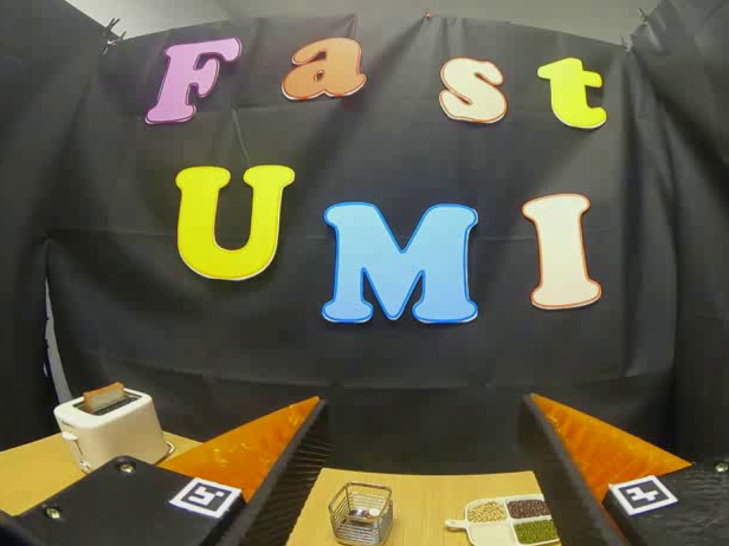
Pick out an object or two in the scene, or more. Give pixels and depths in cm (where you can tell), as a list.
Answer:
- white divided dish (509, 521): 46.3 cm
- small wire basket (359, 514)
- white toaster (109, 427)

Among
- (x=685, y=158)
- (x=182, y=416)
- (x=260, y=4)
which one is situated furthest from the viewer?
(x=260, y=4)

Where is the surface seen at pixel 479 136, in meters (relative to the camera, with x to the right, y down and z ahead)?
(0.268, -0.376, 0.844)

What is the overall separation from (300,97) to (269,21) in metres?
0.410

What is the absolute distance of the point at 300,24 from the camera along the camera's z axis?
942mm

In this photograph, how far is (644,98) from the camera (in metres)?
0.776

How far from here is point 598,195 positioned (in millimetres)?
783

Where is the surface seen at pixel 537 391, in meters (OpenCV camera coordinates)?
(0.367, 0.307, 0.753)

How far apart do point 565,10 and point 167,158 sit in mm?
1415

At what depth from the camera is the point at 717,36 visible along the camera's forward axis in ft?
1.368

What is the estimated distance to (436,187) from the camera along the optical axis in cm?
83.9

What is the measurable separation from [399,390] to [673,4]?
1366mm

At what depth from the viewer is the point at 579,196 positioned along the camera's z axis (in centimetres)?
79.1

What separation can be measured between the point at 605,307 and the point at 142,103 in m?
1.443

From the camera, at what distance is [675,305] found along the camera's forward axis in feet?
2.248

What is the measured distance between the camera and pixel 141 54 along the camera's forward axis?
0.993 m

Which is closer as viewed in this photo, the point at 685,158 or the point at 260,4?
the point at 685,158
